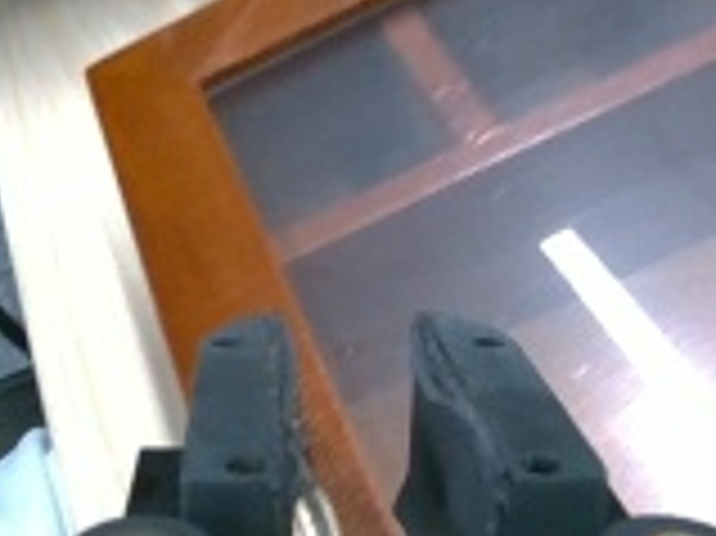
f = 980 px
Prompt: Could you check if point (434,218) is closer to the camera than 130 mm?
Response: no

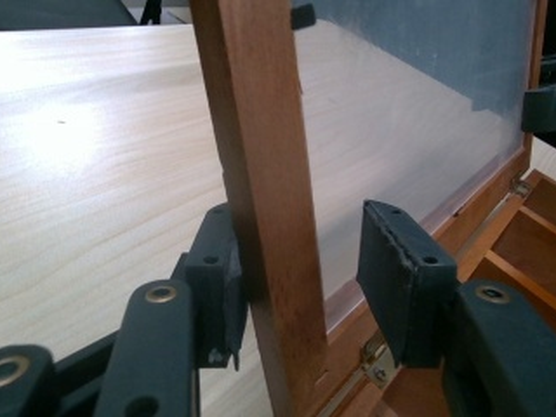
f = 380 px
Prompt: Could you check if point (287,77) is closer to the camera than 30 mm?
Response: no

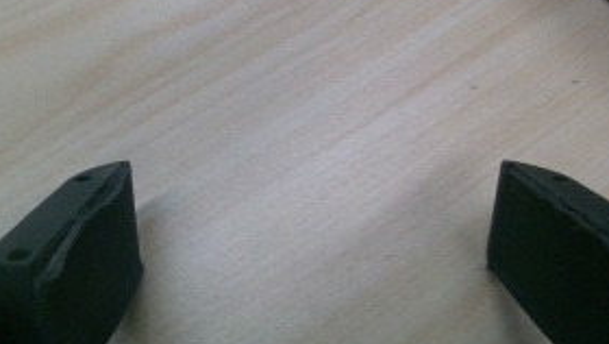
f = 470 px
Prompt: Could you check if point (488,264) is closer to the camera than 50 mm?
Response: no

